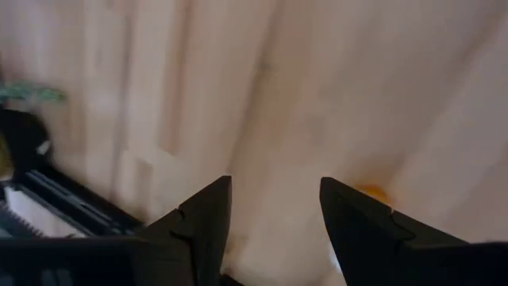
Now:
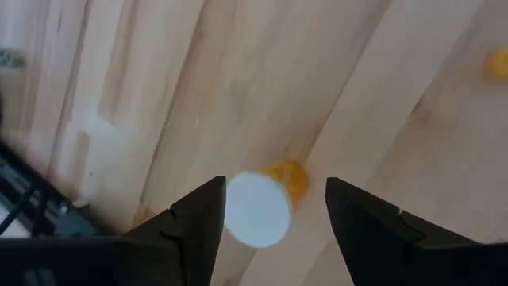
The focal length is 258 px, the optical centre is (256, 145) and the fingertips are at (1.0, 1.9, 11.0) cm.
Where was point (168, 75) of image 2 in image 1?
[231, 108]
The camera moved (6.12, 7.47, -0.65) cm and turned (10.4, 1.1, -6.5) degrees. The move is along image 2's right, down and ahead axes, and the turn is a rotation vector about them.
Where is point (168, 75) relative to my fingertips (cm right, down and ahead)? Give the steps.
Same point in image 1: (231, 108)
Lens distortion: small
Corrected for the turn = (231, 108) rotated by (-10.4, -1.1, 6.5) degrees = (228, 152)
Parallax in y = 152 − 75 = 77 px
Pixels from centre = 152 − 145 = 7 px
Depth = (focal length × move down − pixels from centre × move ahead) / parallax = (258 × 7.47 − 7 × (-0.65)) / 77 = (1927.26 − (-4.55)) / 77 = 1931.81 / 77 = 25.1 cm
Right of the camera = (x − centre x) × depth / focal length = (168 − 256) × 25.1 / 258 = -8.6 cm
Down from the camera = (y − centre y) × depth / focal length = (75 − 145) × 25.1 / 258 = -6.8 cm
From the fingertips = (right, down, depth) − fingertips = (-8.6, -6.8, 25.1) − (1.0, 1.9, 11.0) = (-9.6, -8.7, 14.1) cm
Between the fingers? no
